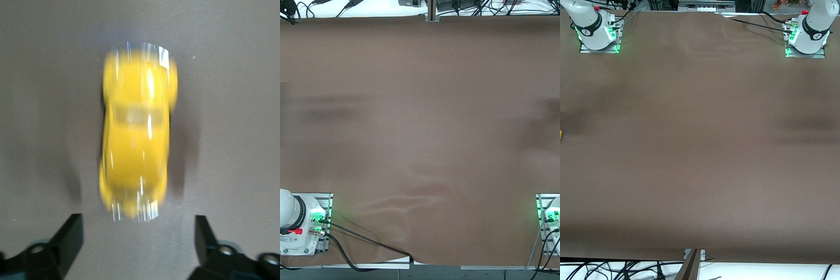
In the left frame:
Query: How far is the car at (136, 134) from my fingertips (centimeters)? Reply in plain English.
Result: About 7.4 centimetres.
